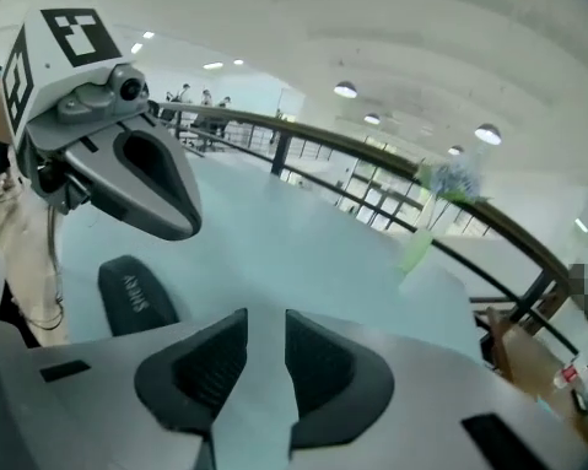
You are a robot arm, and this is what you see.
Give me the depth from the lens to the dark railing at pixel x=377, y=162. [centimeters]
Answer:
The camera is 68.6cm from the dark railing at pixel x=377, y=162.
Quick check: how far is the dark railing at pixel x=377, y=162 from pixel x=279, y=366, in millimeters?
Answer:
Best guess: 746mm.
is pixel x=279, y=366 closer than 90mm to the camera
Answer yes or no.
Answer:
no
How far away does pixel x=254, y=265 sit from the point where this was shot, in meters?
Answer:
I'd estimate 0.319m.
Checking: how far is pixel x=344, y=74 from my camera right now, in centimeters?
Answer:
395.2cm, roughly.
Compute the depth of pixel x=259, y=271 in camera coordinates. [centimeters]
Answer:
About 31.2cm.
